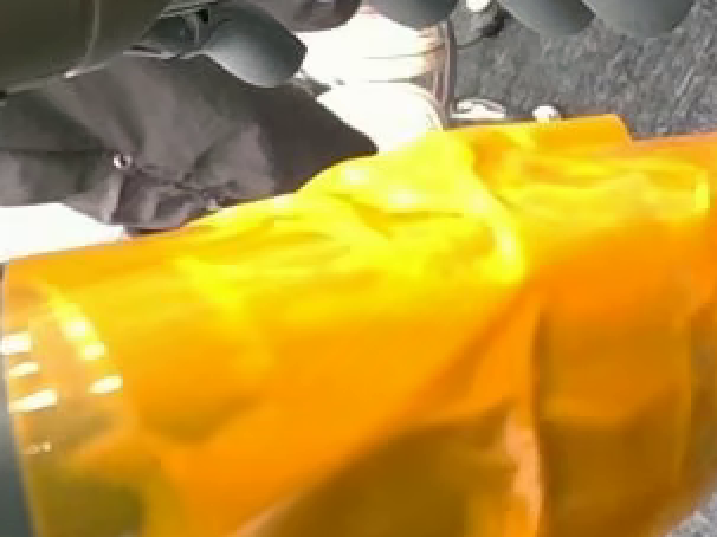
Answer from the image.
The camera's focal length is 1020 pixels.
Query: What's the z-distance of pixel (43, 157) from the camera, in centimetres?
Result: I'd estimate 51.5 centimetres.
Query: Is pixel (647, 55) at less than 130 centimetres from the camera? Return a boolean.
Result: true
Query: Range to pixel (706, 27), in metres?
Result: Somewhere near 0.753 metres.
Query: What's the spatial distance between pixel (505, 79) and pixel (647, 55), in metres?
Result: It's about 0.163 metres.
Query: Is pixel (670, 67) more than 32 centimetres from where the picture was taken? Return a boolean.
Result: true
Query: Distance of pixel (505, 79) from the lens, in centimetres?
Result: Its depth is about 93.0 centimetres.
